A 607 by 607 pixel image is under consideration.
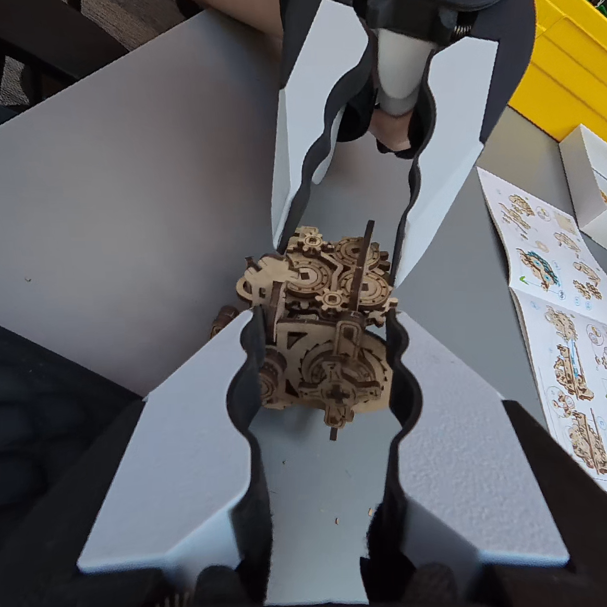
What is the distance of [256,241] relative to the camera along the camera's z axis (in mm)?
243

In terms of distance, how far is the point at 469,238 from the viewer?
0.34 meters

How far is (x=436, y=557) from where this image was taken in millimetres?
63

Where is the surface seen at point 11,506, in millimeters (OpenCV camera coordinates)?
(-82, 59, 121)

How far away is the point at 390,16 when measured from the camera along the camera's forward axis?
0.19 metres

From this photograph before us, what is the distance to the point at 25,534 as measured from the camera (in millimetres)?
66

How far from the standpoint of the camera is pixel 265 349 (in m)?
0.15

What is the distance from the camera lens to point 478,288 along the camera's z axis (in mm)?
308

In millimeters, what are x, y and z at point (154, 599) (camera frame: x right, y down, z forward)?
(-21, 42, 57)

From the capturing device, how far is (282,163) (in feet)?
0.59

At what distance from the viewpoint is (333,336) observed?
145 millimetres

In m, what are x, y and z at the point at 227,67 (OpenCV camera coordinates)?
(-0.051, -0.165, 0.324)
